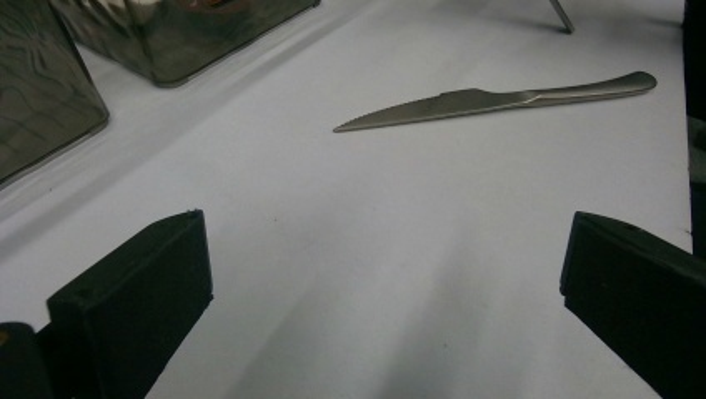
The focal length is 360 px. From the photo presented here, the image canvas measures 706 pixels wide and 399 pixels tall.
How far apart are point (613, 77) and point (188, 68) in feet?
0.92

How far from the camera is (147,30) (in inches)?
6.69

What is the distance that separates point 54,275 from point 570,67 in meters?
0.32

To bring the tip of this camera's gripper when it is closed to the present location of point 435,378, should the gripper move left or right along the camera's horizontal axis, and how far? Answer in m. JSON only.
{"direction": "right", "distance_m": 0.018}

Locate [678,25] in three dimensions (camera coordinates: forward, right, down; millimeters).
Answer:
(323, 292, -156)

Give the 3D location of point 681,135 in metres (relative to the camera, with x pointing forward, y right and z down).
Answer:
(0.221, 0.202, -0.040)

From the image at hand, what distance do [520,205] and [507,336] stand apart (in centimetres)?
6.7

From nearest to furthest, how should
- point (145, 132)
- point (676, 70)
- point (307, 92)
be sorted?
point (145, 132), point (307, 92), point (676, 70)

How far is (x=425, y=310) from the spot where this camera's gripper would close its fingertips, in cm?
4.4

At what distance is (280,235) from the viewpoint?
14.8 cm

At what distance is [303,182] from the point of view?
166mm

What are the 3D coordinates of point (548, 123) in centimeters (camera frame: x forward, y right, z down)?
(21.4, 11.7, -4.5)

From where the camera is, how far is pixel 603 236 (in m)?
0.07

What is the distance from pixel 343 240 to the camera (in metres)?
0.15

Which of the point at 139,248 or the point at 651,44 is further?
the point at 651,44

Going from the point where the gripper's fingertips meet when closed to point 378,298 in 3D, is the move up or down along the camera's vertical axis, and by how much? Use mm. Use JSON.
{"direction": "down", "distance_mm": 30}

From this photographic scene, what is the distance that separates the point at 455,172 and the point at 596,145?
95 millimetres

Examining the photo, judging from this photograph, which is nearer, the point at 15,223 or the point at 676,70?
the point at 15,223

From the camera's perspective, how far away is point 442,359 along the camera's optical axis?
12.5 cm

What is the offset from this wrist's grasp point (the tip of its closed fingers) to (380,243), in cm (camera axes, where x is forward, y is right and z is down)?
(3.7, 0.2, 1.1)

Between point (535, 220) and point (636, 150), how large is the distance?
0.10 metres

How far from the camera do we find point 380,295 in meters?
0.14

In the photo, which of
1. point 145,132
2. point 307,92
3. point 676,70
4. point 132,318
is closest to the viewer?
point 132,318

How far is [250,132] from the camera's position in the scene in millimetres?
182

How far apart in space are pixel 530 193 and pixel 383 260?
0.09 m

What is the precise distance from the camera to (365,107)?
8.07 inches
